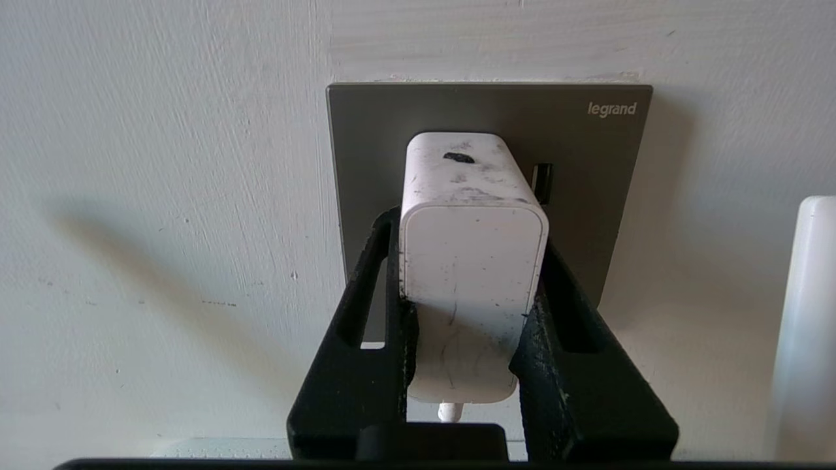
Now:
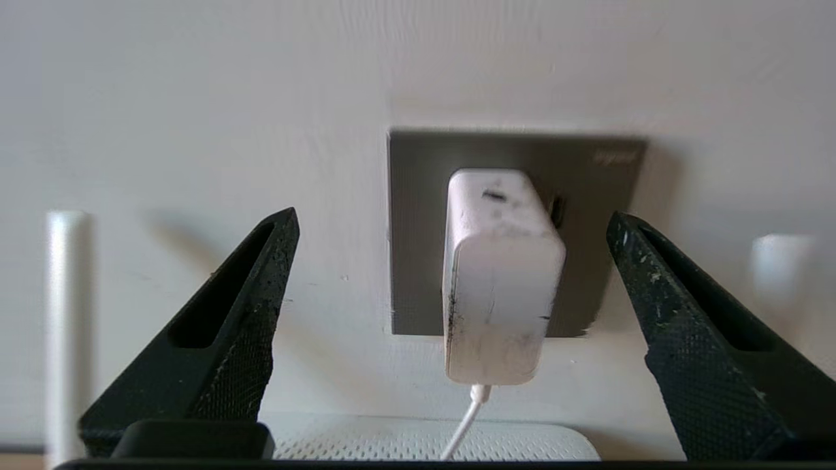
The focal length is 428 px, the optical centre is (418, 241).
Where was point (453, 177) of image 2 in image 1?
[411, 142]
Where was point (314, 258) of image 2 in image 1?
[254, 251]
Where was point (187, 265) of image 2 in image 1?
[97, 264]
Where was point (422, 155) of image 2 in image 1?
[372, 115]
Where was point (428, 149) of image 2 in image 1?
[379, 107]
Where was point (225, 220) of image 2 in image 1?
[141, 208]
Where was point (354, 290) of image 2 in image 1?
[306, 289]
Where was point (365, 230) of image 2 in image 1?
[312, 215]
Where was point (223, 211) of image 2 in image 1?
[138, 197]
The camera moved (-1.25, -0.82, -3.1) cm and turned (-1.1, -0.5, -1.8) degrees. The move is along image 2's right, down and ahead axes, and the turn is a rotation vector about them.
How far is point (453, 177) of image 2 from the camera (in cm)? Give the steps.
Match in image 1: (411, 142)
Lens distortion: small
Without the rotation = (411, 142) rotated by (1.1, 0.5, 1.8) degrees = (418, 133)
Disparity in y = 133 - 177 = -44 px
Pixels from centre = 133 - 241 = -108 px
Depth = (focal length * move down - pixels from centre * move ahead) / disparity = (428 * (-0.82) - (-108) * (-3.1)) / (-44) = (-350.96 - 334.8) / (-44) = -685.76 / (-44) = 15.6 cm
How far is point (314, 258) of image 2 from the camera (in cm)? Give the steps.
Match in image 1: (254, 251)
Lens distortion: small
Without the rotation = (254, 251) rotated by (1.1, 0.5, 1.8) degrees = (258, 238)
Disparity in x = 258 - 314 = -56 px
Pixels from centre = 258 - 418 = -160 px
Depth = (focal length * move right - pixels from centre * move ahead) / disparity = (428 * (-1.25) - (-160) * (-3.1)) / (-56) = (-535 - 496) / (-56) = -1031 / (-56) = 18.4 cm
